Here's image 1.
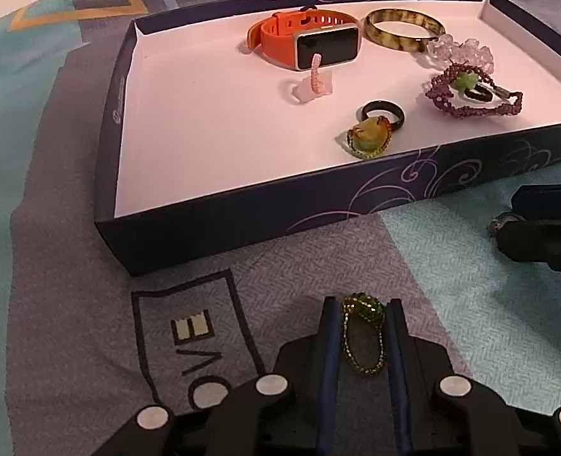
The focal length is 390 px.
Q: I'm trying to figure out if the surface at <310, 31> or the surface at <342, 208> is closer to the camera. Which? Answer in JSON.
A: {"value": "surface at <342, 208>"}
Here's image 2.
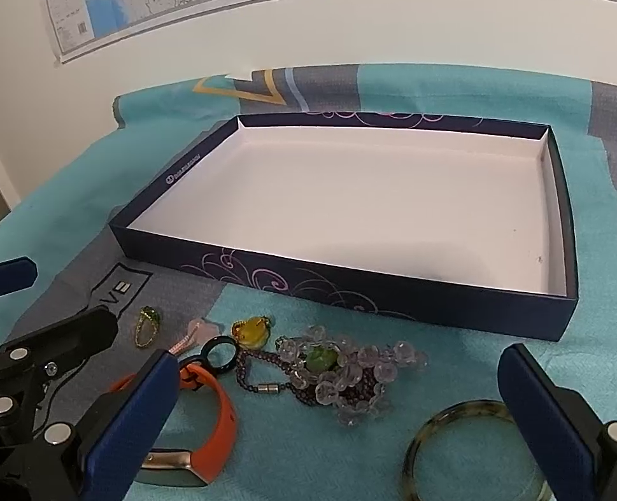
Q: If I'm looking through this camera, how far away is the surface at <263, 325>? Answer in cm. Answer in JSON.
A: {"value_cm": 20}
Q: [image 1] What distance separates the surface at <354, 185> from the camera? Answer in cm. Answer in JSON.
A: {"value_cm": 14}
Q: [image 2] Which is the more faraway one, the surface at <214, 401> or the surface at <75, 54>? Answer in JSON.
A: {"value": "surface at <75, 54>"}
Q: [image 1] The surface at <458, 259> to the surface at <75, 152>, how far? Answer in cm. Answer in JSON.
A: {"value_cm": 20}
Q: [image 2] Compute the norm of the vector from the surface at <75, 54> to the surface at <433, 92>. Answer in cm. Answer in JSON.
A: {"value_cm": 66}
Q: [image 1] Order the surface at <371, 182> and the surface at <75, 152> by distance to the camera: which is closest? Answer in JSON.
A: {"value": "surface at <371, 182>"}
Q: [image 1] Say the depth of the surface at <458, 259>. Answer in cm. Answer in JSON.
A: {"value_cm": 14}
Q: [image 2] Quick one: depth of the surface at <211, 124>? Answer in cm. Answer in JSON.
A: {"value_cm": 48}
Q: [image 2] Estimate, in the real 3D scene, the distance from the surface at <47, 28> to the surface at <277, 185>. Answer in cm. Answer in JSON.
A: {"value_cm": 70}
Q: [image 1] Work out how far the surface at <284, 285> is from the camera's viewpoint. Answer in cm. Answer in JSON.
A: {"value_cm": 14}
